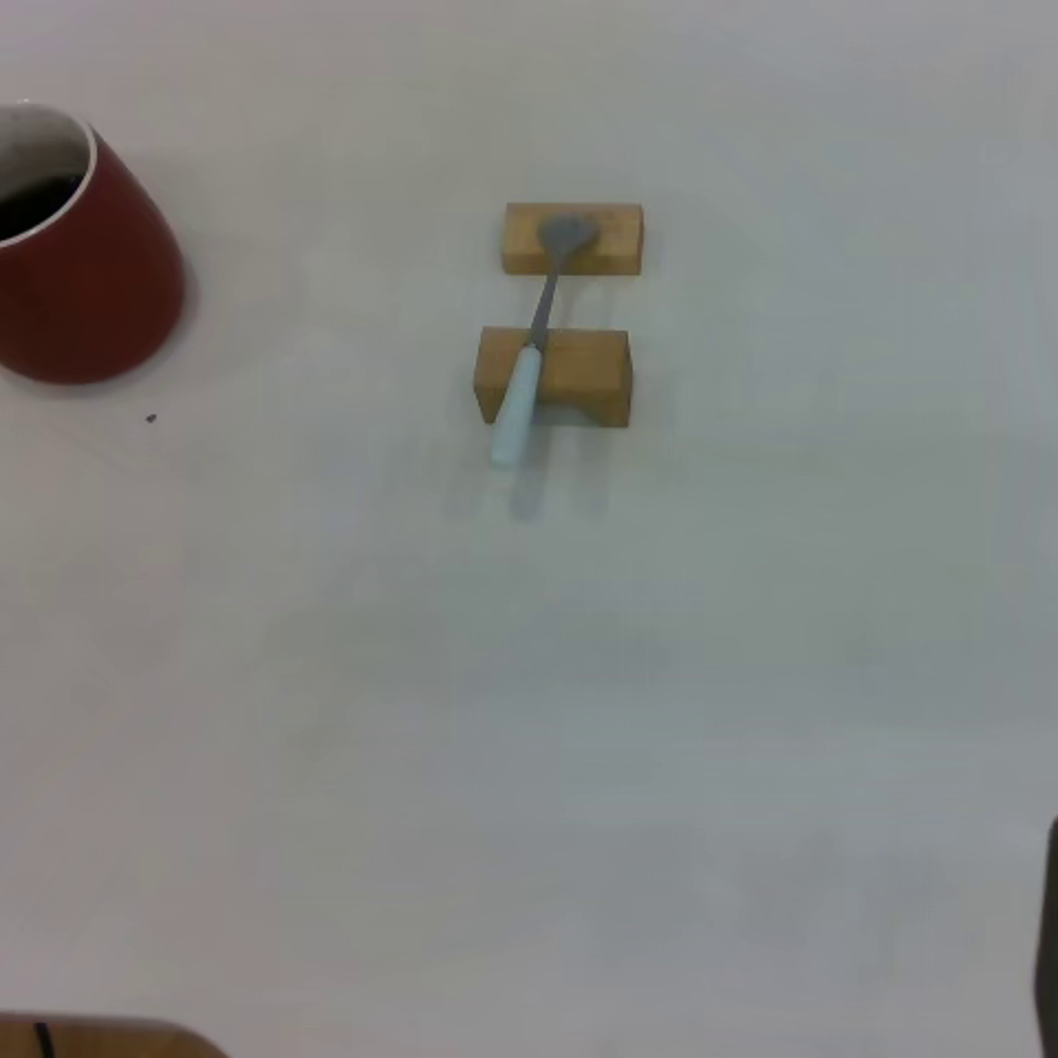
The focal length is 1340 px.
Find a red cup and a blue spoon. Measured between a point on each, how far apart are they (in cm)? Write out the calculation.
Red cup: at (78, 278), depth ≈ 53.2 cm
Blue spoon: at (532, 364), depth ≈ 52.7 cm
Difference in the image plane ≈ 18.1 cm
Depth difference = 53.2 − 52.7 = 0.5 cm
Distance = √(difference in the image plane² + depth difference²) = √(18.1² + 0.5²) = 18.1 cm
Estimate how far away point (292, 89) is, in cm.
66.3
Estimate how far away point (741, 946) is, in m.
0.455
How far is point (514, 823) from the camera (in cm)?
47.9
